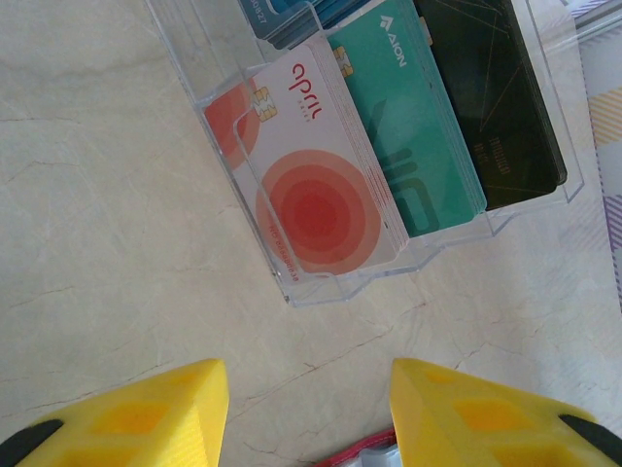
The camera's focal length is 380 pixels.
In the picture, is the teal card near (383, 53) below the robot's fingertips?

No.

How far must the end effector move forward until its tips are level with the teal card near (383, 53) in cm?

8.4 centimeters.

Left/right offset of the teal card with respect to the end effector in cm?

My estimate is 2.8 centimeters right.

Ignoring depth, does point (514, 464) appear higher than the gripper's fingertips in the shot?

No.

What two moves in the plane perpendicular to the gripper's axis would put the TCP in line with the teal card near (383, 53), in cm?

It's 2.8 centimeters right and 7.1 centimeters up.

